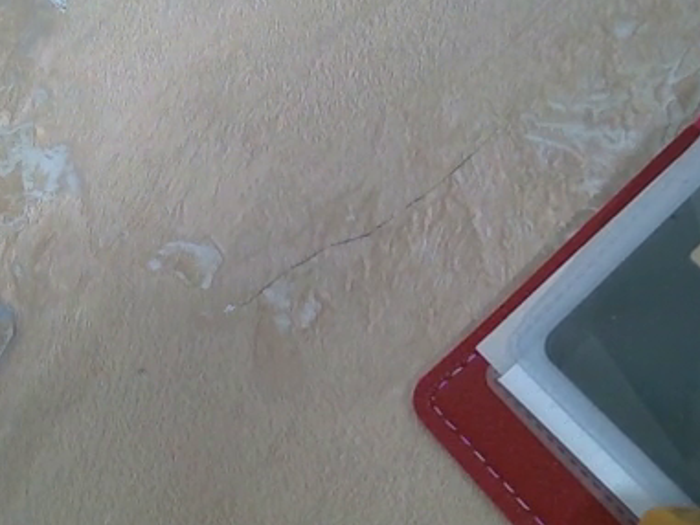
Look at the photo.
Question: how far away is the table at pixel (237, 70) from the camera in this shot
(in centimeters) Digits only.
Answer: 14.0

Question: which one closer to camera, the spot at pixel (559, 26) or the spot at pixel (144, 70)?
Answer: spot at pixel (559, 26)

Question: What's the range from the camera to the spot at pixel (329, 44) in centimeters? Digits only.
Answer: 13.6

Question: Estimate the distance from the camera to the spot at pixel (239, 507). (in centimeters) Digits only.
Answer: 11.7

Question: Straight-line distance, the spot at pixel (144, 70) to the table at pixel (237, 70) in centimeters? Digits only.
Answer: 2.2

